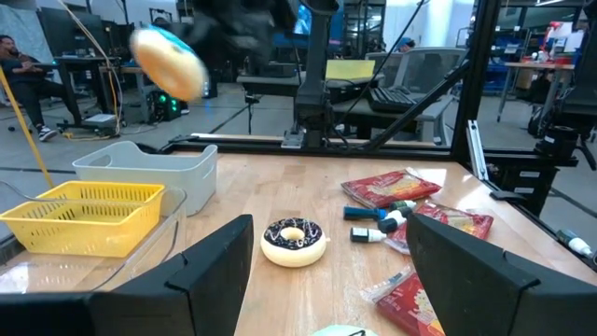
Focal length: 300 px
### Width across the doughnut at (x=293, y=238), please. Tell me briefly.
8.3 cm, roughly.

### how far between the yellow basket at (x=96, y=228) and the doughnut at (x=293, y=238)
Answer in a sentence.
I get 23.7 cm.

